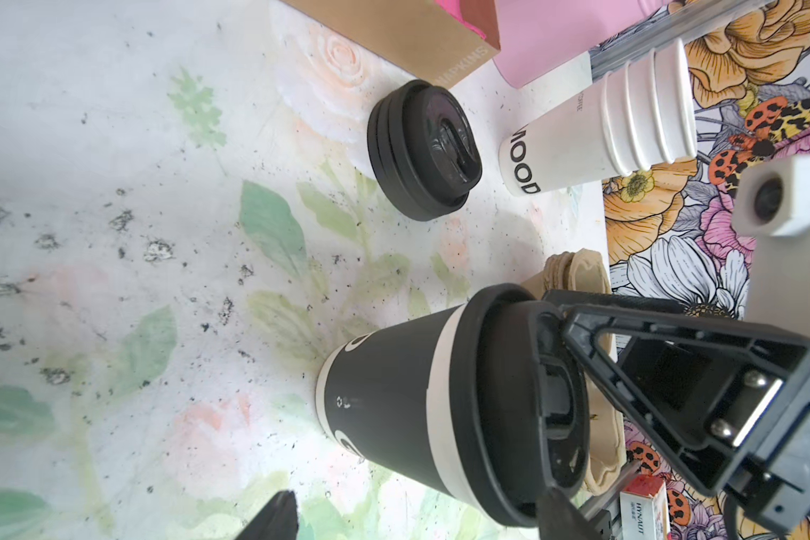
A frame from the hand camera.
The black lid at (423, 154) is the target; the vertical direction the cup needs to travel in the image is up.
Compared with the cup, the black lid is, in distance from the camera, farther.
